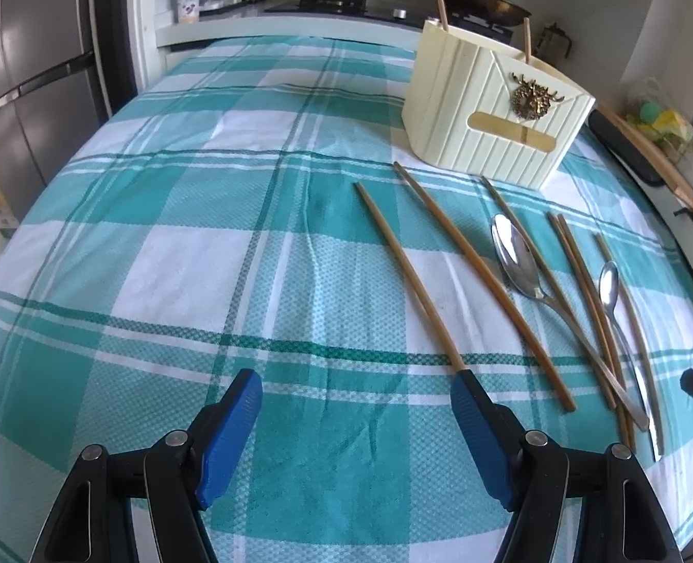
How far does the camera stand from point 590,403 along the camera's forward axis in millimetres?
153

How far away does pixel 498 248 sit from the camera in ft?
0.653

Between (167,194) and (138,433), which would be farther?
(167,194)

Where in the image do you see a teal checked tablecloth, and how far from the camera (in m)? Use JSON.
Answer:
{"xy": [202, 238], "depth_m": 0.192}

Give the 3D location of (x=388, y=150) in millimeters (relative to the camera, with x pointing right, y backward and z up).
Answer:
(39, -278, 123)

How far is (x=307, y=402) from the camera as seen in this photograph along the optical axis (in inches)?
5.56

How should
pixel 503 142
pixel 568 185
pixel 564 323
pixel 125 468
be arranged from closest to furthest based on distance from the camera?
pixel 125 468
pixel 564 323
pixel 503 142
pixel 568 185

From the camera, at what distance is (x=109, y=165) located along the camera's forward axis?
9.11 inches

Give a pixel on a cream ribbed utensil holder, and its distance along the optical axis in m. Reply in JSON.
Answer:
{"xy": [490, 115], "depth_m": 0.224}

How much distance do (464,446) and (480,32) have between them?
39.60 inches

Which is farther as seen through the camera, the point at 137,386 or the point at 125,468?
the point at 137,386

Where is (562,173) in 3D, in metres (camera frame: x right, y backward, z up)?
(0.277, -0.325, 0.142)

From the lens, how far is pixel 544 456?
0.060 m

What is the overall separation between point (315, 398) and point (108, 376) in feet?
0.376

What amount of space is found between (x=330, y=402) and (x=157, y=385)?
0.088m

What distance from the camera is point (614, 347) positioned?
0.177 meters

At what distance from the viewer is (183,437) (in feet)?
0.231

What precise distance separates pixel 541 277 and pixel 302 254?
17.7cm

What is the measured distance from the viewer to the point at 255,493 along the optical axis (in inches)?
4.41

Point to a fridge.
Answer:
(12,79)
